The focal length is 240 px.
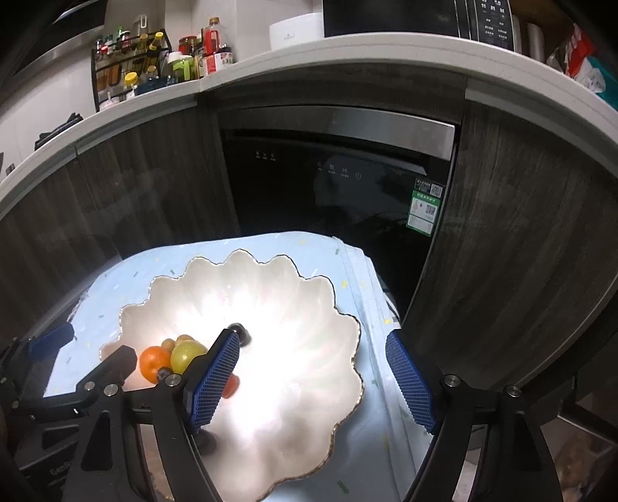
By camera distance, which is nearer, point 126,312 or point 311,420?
point 311,420

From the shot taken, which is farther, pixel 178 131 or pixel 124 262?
pixel 178 131

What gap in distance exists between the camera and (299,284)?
260mm

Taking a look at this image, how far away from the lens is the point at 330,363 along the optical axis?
207 millimetres

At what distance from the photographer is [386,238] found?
39.5 centimetres

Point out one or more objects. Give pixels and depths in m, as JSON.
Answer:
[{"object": "bowl", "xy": [301, 347], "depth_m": 0.244}]

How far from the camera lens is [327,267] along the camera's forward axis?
0.344 meters

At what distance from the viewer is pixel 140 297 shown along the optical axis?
12.75 inches

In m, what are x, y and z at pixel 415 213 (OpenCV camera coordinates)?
(0.157, -0.081, 0.327)

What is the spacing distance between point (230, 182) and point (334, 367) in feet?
2.088

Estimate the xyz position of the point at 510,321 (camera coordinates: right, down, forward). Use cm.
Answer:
(32.6, 8.9, 27.7)

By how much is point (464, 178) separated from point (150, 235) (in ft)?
2.439

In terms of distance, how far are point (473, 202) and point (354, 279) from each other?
198 millimetres

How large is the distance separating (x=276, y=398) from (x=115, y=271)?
17.11 inches

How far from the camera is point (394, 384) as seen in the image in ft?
0.695

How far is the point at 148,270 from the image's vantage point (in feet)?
1.235

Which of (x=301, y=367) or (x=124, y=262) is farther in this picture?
(x=124, y=262)

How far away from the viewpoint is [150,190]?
1.673ft
